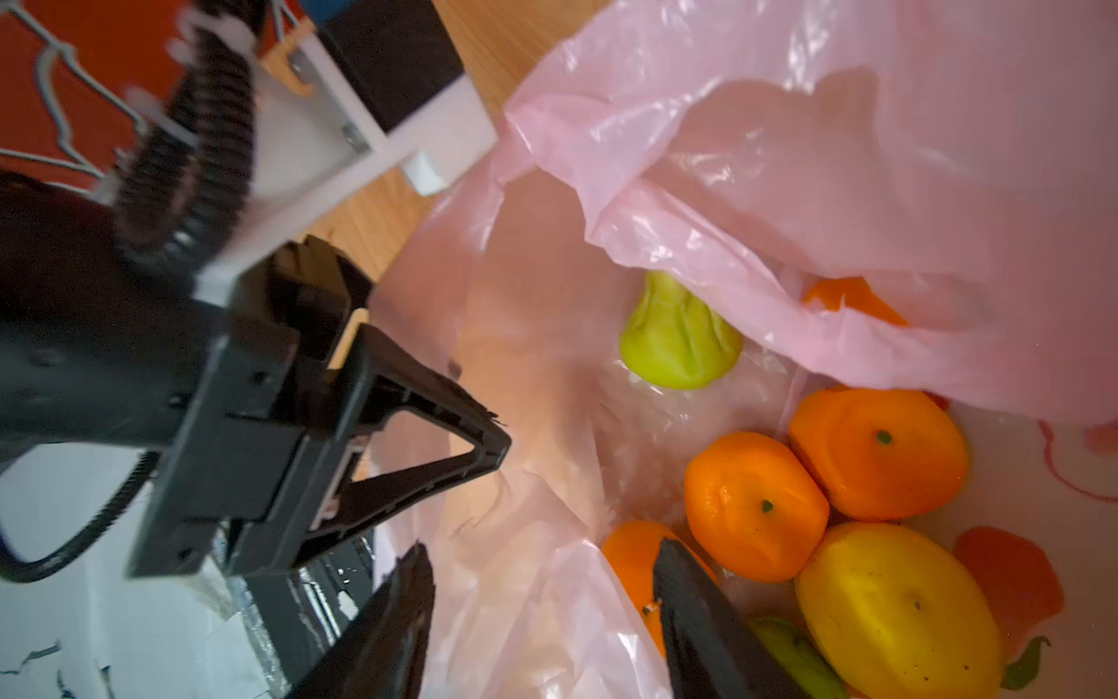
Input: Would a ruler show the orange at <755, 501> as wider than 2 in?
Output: yep
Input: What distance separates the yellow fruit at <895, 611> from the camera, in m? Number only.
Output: 0.16
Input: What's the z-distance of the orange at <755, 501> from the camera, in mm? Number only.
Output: 197
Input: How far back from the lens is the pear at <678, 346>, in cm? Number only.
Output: 22
